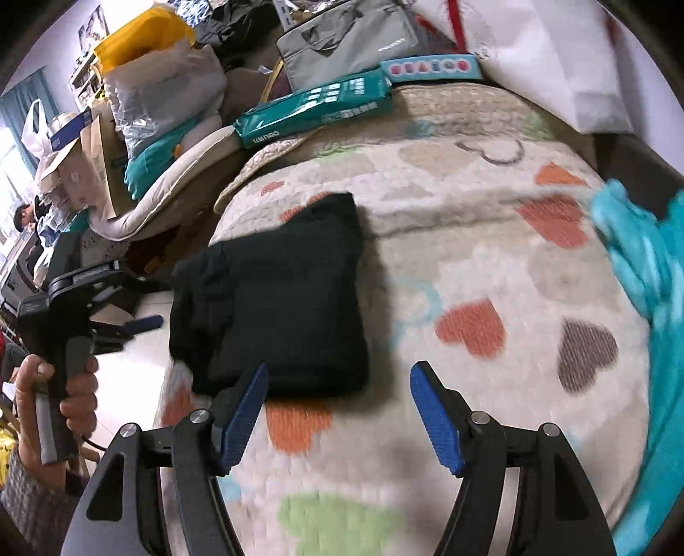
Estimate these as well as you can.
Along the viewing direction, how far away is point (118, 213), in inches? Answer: 21.6
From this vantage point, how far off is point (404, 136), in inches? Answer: 16.2
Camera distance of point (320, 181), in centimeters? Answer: 38.2
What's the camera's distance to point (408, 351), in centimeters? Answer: 21.5
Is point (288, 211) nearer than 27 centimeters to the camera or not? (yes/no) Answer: No.
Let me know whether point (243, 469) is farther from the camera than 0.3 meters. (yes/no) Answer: No.
